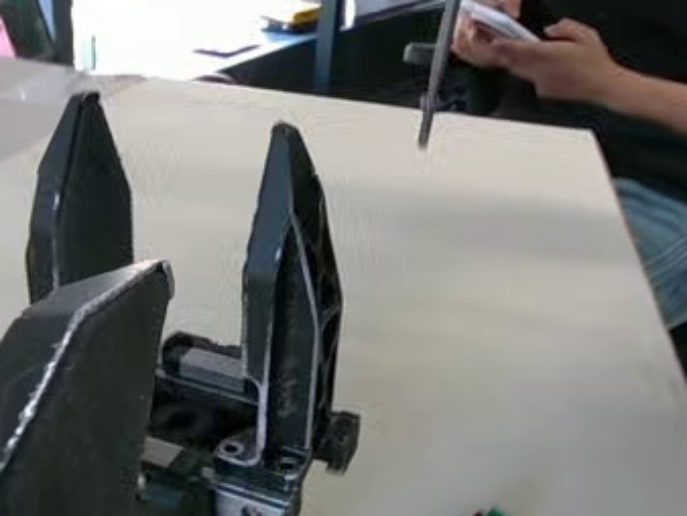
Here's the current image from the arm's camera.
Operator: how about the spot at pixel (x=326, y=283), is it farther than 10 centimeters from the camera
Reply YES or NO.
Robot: YES.
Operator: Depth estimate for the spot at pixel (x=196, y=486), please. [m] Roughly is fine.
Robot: The spot at pixel (x=196, y=486) lies at roughly 0.18 meters from the camera.
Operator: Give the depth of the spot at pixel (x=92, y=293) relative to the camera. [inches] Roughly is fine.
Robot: The spot at pixel (x=92, y=293) is at a depth of 3 inches.
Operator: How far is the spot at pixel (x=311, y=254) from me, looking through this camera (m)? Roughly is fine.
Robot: Along the camera's viewing axis, the spot at pixel (x=311, y=254) is 0.17 meters out.
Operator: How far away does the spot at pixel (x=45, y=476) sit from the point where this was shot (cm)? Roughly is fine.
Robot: Along the camera's viewing axis, the spot at pixel (x=45, y=476) is 7 centimeters out.
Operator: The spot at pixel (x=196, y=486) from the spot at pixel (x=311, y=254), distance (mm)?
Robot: Measured in 3D, the distance from the spot at pixel (x=196, y=486) to the spot at pixel (x=311, y=254) is 57 millimeters.
